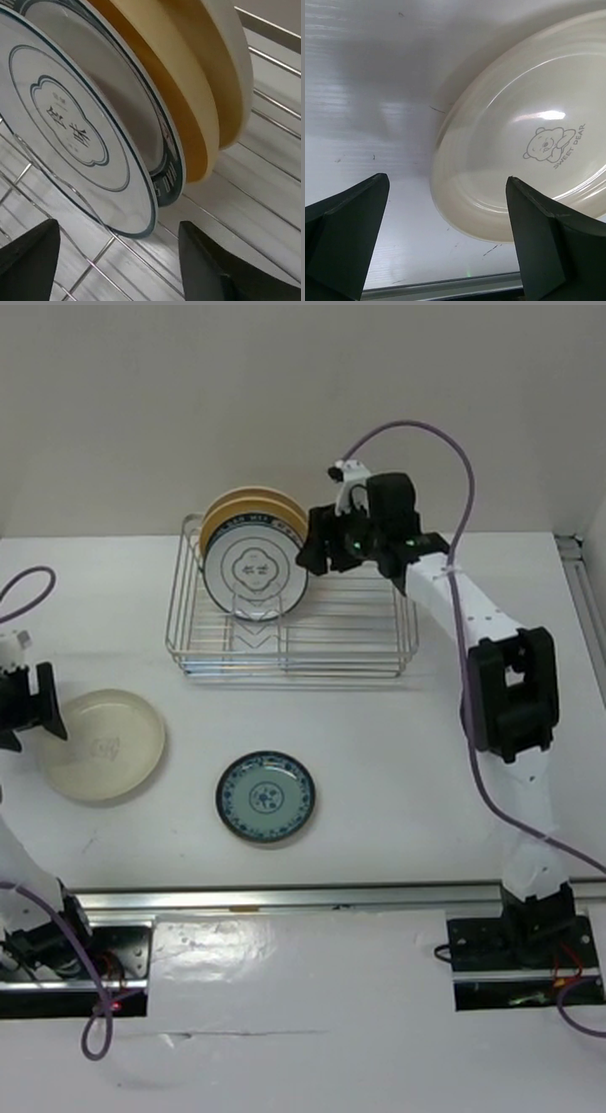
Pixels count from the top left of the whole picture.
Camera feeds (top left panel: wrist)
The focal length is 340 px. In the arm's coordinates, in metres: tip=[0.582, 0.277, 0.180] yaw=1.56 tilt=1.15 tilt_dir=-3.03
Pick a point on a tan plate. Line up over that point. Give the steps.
Tan plate: pixel (172, 75)
Going straight down, the gripper lands at: (171, 251)
Offset right in the image ≈ 0.029 m
Offset up in the image ≈ 0.057 m
Image right, in the arm's axes = (cos(yaw), sin(yaw)) = (cos(1.56), sin(1.56)) = (0.011, 1.000)
Image up, in the arm's axes = (-sin(yaw), cos(yaw)) = (-1.000, 0.011)
Move = offset right × image right + offset up × image up = 0.029 × (0.011, 1.000) + 0.057 × (-1.000, 0.011) = (-0.057, 0.030) m
Target = tip + move = (0.582, 0.277) + (-0.057, 0.030) = (0.525, 0.307) m
Length of the move = √((-0.057)² + 0.030²) = 0.064 m
Already lined up (within 0.02 m)? 0.064 ≥ 0.02, so no
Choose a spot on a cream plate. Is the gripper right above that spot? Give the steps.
Cream plate: pixel (218, 39)
Going straight down, the gripper lands at: (171, 251)
Offset right in the image ≈ 0.048 m
Offset up in the image ≈ 0.072 m
Image right, in the arm's axes = (cos(yaw), sin(yaw)) = (cos(1.56), sin(1.56)) = (0.011, 1.000)
Image up, in the arm's axes = (-sin(yaw), cos(yaw)) = (-1.000, 0.011)
Move = offset right × image right + offset up × image up = 0.048 × (0.011, 1.000) + 0.072 × (-1.000, 0.011) = (-0.071, 0.049) m
Target = tip + move = (0.582, 0.277) + (-0.071, 0.049) = (0.511, 0.326) m
Length of the move = √((-0.071)² + 0.049²) = 0.086 m
Lined up (within 0.02 m)? 0.086 ≥ 0.02, so no
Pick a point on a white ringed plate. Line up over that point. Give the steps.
White ringed plate: pixel (63, 126)
Going straight down, the gripper lands at: (171, 251)
Offset right in the image ≈ -0.053 m
Offset up in the image ≈ 0.074 m
Image right, in the arm's axes = (cos(yaw), sin(yaw)) = (cos(1.56), sin(1.56)) = (0.011, 1.000)
Image up, in the arm's axes = (-sin(yaw), cos(yaw)) = (-1.000, 0.011)
Move = offset right × image right + offset up × image up = -0.053 × (0.011, 1.000) + 0.074 × (-1.000, 0.011) = (-0.075, -0.052) m
Target = tip + move = (0.582, 0.277) + (-0.075, -0.052) = (0.507, 0.225) m
Length of the move = √((-0.075)² + (-0.052)²) = 0.091 m
Already lined up (within 0.02 m)? 0.091 ≥ 0.02, so no
